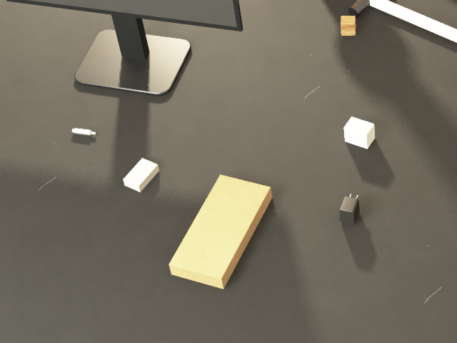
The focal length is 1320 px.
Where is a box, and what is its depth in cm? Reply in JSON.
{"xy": [221, 231], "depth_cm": 243.4}
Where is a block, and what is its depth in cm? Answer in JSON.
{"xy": [359, 132], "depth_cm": 254.7}
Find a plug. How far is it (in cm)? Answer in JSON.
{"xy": [349, 210], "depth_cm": 242.1}
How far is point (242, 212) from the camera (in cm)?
245.9
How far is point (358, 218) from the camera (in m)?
2.46
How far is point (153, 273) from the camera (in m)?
2.43
